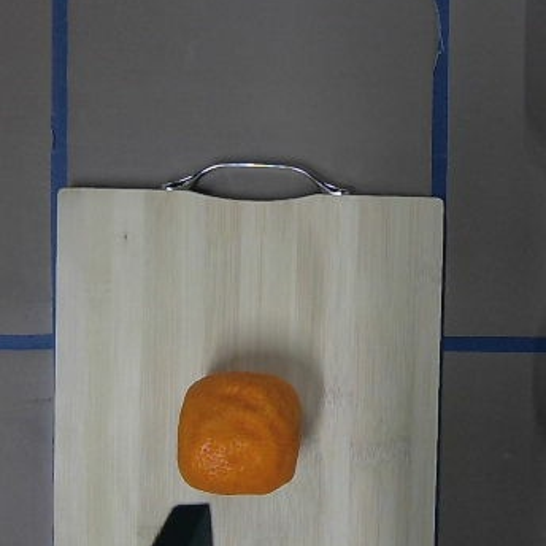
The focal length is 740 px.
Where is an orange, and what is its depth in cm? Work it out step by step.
Location: (242, 434)
Opposite edges: (176, 434), (302, 434)
Size in pixels = 302 − 176 = 126 px
True size ≈ 7.0 cm
Depth = focal length × true size / size in pixels = 740 × 7.0 / 126 = 41.1 cm
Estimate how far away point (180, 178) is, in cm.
47.1
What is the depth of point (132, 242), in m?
0.464
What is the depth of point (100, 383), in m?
0.466
